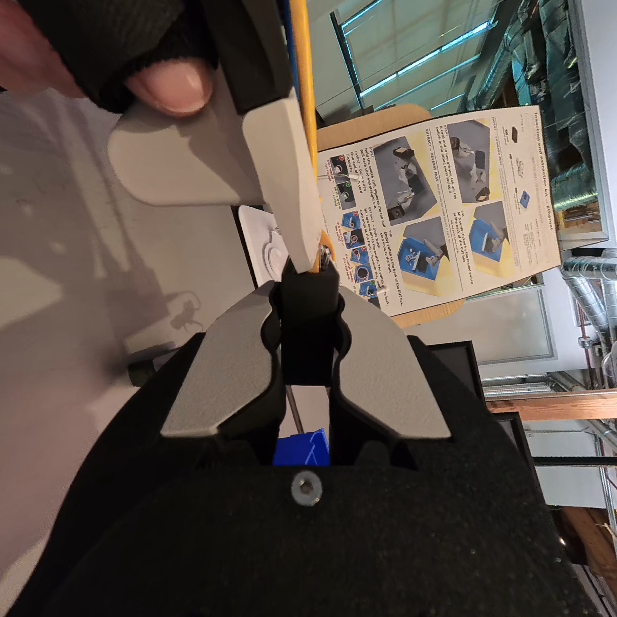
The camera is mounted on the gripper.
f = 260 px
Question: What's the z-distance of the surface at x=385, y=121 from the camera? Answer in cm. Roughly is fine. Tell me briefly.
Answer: The surface at x=385, y=121 lies at roughly 40cm from the camera.

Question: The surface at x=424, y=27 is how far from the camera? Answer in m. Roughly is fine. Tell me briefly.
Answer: The range from the camera to the surface at x=424, y=27 is 3.66m.

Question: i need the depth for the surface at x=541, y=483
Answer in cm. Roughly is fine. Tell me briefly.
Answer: The surface at x=541, y=483 is at a depth of 421cm.

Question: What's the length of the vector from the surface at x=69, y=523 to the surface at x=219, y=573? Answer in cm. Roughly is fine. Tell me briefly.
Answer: From the surface at x=69, y=523 to the surface at x=219, y=573 it is 3cm.

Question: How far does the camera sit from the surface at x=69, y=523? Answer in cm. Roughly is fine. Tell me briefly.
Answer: The distance from the camera to the surface at x=69, y=523 is 5cm.

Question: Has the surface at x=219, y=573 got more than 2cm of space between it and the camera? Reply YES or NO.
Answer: YES

